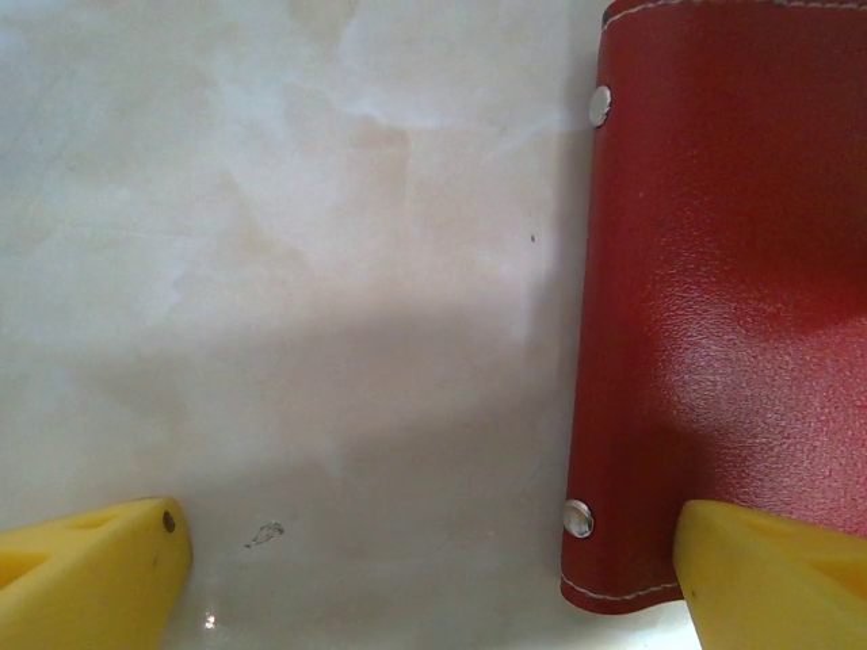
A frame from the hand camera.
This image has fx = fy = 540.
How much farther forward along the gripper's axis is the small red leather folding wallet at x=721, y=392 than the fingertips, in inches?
0.3 in
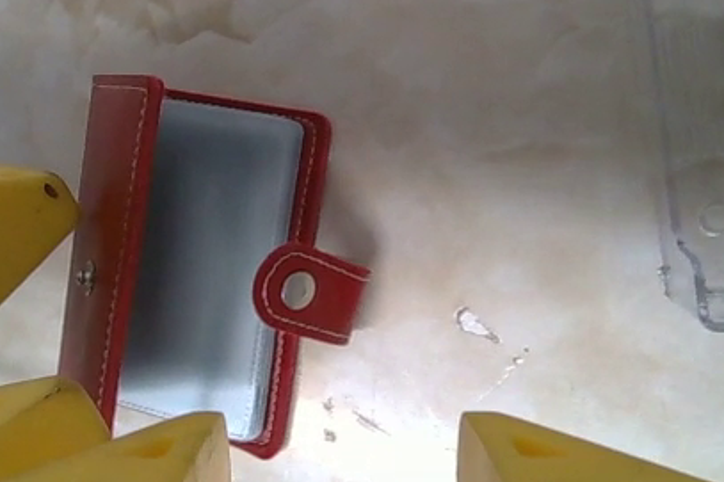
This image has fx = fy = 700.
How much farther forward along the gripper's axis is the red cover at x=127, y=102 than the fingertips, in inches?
3.5 in
